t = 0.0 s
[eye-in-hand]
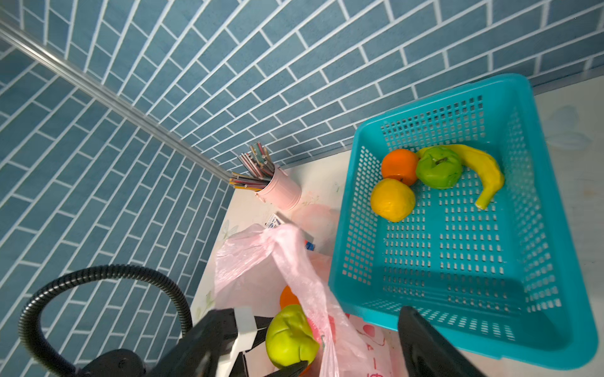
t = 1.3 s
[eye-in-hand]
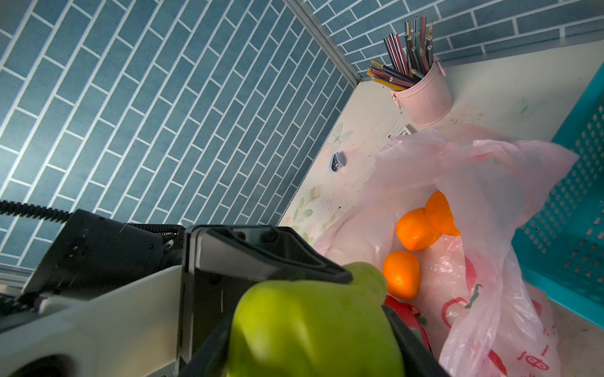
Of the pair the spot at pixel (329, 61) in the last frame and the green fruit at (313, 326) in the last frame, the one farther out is the spot at pixel (329, 61) in the last frame.
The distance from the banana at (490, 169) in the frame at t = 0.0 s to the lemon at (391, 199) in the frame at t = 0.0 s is 6 inches.
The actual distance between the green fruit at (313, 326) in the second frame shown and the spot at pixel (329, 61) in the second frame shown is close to 35 inches.
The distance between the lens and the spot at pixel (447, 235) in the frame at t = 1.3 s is 15 inches.
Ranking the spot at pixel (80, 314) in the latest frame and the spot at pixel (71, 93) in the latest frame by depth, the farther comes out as the spot at pixel (71, 93) in the latest frame.
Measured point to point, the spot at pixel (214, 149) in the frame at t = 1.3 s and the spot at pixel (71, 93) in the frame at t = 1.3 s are 13 inches apart.
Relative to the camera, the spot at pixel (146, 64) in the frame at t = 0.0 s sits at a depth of 22 inches.
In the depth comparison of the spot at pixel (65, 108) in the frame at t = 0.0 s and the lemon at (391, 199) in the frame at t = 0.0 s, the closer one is the lemon at (391, 199) in the frame at t = 0.0 s.
